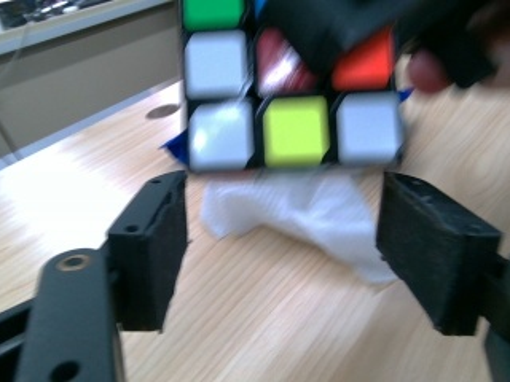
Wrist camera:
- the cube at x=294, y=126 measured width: 0.7 inches
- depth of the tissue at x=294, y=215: 8.6 inches
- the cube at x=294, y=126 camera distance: 3.8 inches
